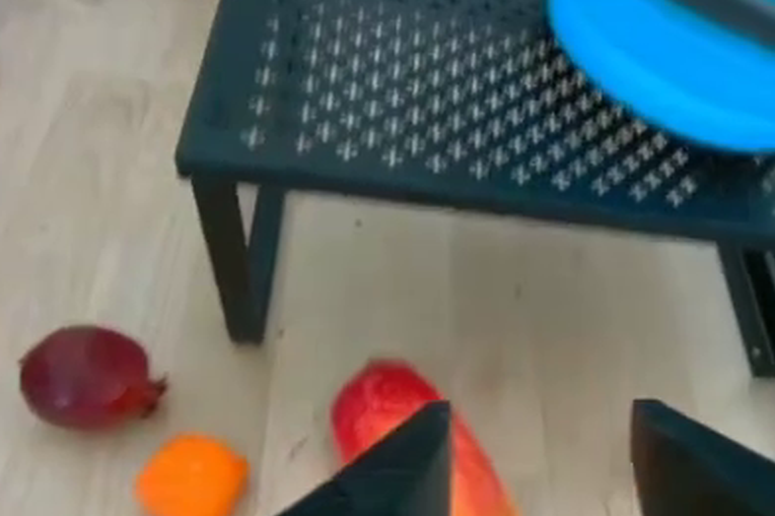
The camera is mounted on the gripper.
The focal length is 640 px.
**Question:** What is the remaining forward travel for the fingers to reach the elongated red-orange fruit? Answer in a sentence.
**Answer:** It's 15.0 cm.

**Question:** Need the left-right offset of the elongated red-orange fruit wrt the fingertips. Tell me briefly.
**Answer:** Just about 5.2 cm left.

